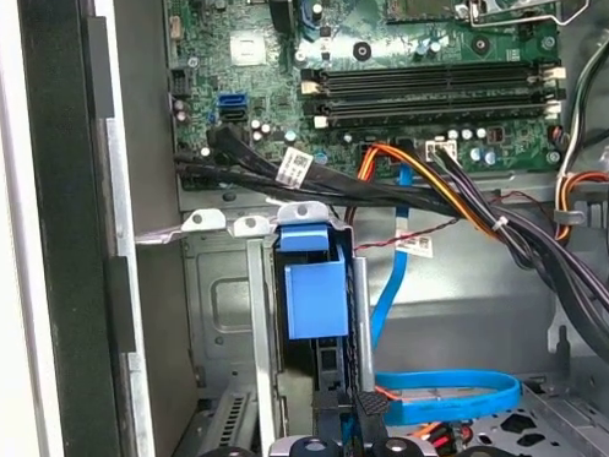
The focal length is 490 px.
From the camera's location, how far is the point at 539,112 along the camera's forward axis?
292 millimetres

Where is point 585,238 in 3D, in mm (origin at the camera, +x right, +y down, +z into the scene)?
(160, 6, 273)

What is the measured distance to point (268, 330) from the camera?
17.5cm

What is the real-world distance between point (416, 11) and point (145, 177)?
19.3 cm

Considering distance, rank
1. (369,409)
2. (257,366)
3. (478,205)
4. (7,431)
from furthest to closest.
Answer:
(7,431)
(478,205)
(257,366)
(369,409)

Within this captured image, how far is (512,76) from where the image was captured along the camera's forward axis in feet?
0.974

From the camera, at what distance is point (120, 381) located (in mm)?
159

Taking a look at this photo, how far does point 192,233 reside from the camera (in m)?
0.174

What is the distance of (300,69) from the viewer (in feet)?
0.938

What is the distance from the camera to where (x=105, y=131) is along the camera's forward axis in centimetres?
15.6

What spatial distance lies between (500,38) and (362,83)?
3.68 inches

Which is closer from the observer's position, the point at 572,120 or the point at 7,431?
the point at 572,120

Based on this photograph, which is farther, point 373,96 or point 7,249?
point 7,249

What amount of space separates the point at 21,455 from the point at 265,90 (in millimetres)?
300

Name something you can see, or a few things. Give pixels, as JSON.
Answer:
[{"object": "blue flat cable", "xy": [456, 409]}]

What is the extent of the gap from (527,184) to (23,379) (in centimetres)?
36.3

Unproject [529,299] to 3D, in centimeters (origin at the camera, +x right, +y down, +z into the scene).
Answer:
(15.5, 4.9, 32.9)

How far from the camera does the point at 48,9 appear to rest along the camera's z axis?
14.7 centimetres
